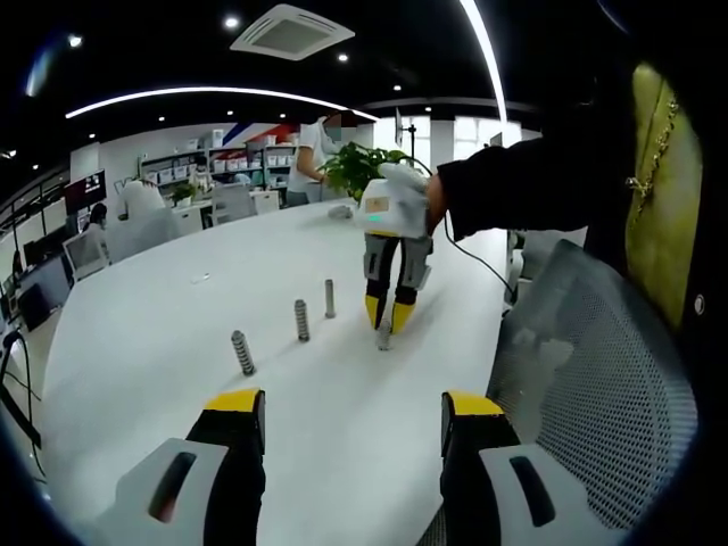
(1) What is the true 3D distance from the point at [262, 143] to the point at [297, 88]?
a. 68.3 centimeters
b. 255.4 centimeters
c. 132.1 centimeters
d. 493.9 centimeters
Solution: c. 132.1 centimeters
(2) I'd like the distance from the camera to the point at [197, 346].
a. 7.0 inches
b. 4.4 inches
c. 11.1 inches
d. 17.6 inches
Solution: c. 11.1 inches
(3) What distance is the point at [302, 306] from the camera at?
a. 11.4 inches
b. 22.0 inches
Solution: a. 11.4 inches
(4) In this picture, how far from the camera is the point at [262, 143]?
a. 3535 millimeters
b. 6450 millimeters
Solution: a. 3535 millimeters
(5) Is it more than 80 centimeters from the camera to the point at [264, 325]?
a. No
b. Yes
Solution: a. No
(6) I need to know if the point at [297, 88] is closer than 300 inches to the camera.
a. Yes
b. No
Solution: a. Yes
